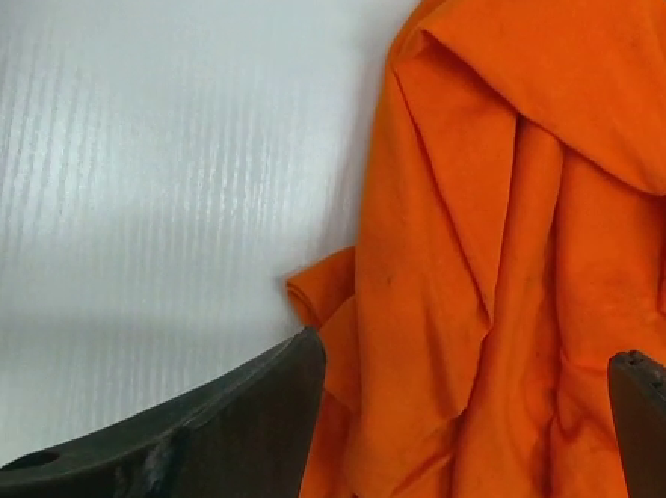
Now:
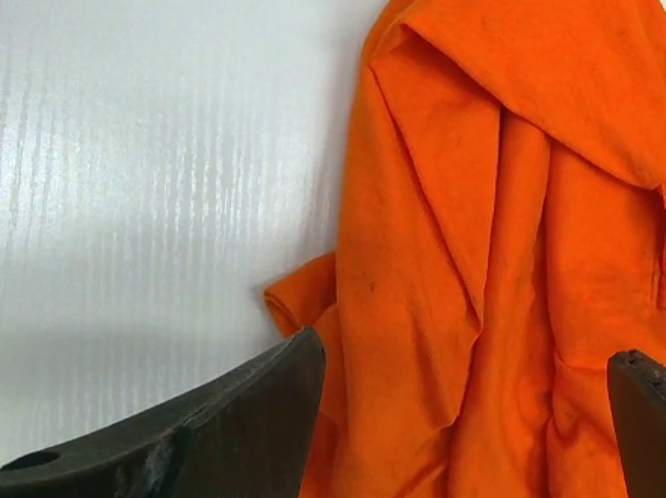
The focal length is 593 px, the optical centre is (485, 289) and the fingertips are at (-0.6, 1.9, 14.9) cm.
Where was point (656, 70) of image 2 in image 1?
out of view
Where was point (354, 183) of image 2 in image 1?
[375, 181]
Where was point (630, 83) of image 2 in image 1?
[643, 94]
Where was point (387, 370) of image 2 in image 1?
[399, 361]
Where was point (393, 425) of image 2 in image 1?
[403, 413]
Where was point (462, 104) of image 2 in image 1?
[480, 109]
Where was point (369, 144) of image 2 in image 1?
[390, 144]
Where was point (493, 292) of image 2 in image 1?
[503, 290]
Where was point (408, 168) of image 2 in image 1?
[426, 169]
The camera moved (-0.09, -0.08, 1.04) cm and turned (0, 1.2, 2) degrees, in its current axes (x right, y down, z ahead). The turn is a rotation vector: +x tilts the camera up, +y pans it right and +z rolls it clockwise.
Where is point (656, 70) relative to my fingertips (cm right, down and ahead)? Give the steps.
Match in image 1: out of view, so can't triangulate
Depth by eye ≈ 27.4 cm
Right of the camera = (x − centre x) × depth / focal length = (656 − 485) × 27.4 / 593 = 7.9 cm
Down from the camera = (y − centre y) × depth / focal length = (70 − 289) × 27.4 / 593 = -10.1 cm
Offset = (right, down, depth) − fingertips = (7.9, -10.1, 27.4) − (-0.6, 1.9, 14.9) = (8.5, -12.0, 12.5) cm
If I closed now, would that point be between the fingertips? no
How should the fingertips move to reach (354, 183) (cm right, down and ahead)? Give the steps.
Match in image 1: (375, 181)
Lens distortion: small
Corrected for the turn = (375, 181) rotated by (0, -1.2, -2) degrees = (358, 185)
Parallax in x = 358 − 354 = 4 px, too small to triangulate
Depth by eye ≈ 20.3 cm
Right of the camera = (x − centre x) × depth / focal length = (354 − 485) × 20.3 / 593 = -4.5 cm
Down from the camera = (y − centre y) × depth / focal length = (183 − 289) × 20.3 / 593 = -3.6 cm
Offset = (right, down, depth) − fingertips = (-4.5, -3.6, 20.3) − (-0.6, 1.9, 14.9) = (-3.9, -5.5, 5.4) cm
If I closed now, would that point be between the fingertips? no
